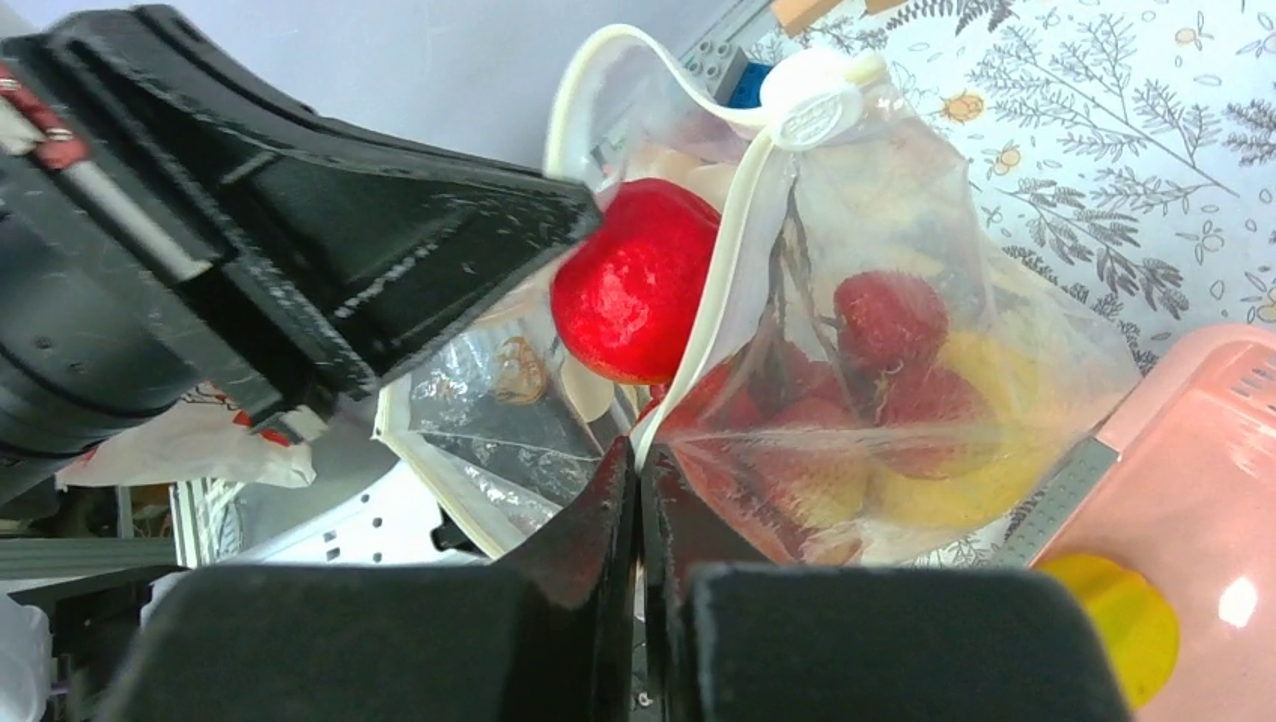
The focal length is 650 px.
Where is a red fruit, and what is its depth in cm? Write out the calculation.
Position in the image: (626, 286)
Edges: (599, 374), (663, 181)
Apparent size = √((663 − 599)² + (374 − 181)²) = 203 px
Physical size ≈ 6.7 cm
Depth = focal length × physical size ÷ apparent size = 650 × 6.7 ÷ 203 = 21.5 cm
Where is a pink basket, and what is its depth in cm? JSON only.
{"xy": [1175, 515], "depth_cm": 30.0}
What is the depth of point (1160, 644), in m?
0.268
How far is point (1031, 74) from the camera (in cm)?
37.5
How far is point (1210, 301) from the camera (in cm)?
31.2
